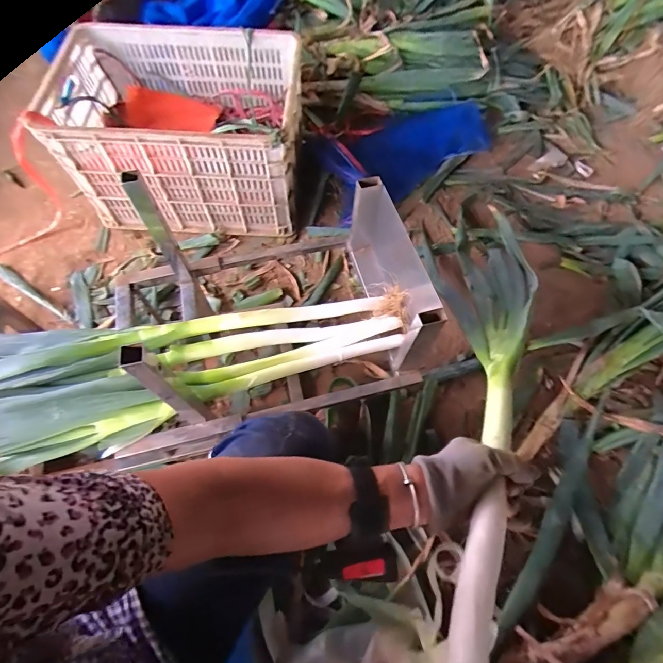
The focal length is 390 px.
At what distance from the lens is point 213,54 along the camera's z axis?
35.44 inches

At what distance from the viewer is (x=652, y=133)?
1179mm

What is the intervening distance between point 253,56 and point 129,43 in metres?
0.368

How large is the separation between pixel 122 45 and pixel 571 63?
129.8 cm

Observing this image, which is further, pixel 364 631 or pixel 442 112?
pixel 442 112

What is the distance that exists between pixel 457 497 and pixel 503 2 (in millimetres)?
1517

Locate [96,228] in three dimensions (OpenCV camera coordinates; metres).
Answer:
(-0.633, -0.279, 1.060)

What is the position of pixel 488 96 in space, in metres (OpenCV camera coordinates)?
(0.468, -0.701, 1.172)

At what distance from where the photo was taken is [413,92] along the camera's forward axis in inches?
44.26

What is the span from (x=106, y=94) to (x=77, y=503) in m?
1.158

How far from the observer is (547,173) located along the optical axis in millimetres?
1078

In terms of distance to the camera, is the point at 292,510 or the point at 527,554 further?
the point at 527,554

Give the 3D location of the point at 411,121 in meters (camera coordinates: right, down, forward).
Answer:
(0.237, -0.620, 1.161)

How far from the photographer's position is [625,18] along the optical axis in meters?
1.181

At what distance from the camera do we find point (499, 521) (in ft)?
1.147

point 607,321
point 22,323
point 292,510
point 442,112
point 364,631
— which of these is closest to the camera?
point 292,510

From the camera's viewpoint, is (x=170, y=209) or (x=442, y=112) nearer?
(x=170, y=209)

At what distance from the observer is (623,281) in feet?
3.084

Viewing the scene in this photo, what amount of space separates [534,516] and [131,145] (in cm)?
105.0

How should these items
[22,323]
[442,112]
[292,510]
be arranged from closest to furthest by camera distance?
[292,510] < [22,323] < [442,112]

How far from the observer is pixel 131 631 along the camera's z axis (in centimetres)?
34.5

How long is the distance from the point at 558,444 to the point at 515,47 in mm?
1151

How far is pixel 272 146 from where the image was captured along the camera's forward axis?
2.526ft
